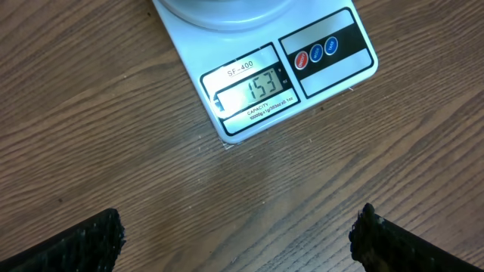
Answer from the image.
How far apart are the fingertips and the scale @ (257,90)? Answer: 5.2 in.
